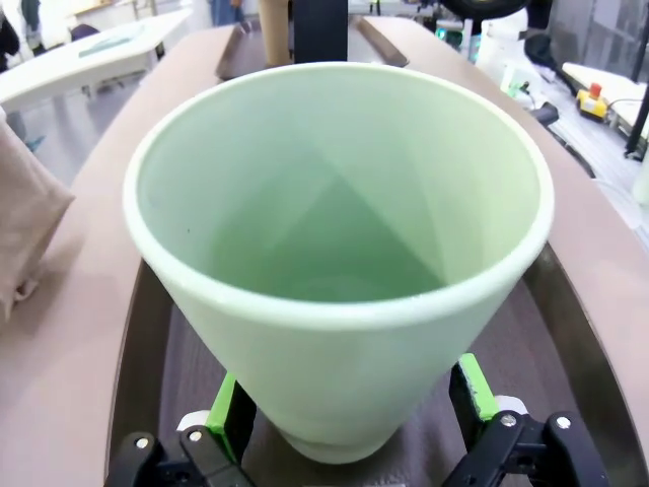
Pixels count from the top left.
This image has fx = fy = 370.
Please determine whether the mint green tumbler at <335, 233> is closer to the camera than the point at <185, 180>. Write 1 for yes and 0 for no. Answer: 0
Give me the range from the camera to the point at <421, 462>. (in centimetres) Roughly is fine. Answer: It's roughly 17 cm from the lens.
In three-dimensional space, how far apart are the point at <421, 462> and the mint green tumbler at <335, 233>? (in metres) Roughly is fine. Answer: Straight line: 0.13 m.
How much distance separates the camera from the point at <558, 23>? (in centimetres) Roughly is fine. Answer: Estimated at 274 cm.
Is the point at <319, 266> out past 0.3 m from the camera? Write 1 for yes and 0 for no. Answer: 0
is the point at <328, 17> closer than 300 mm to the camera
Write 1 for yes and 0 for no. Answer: 1
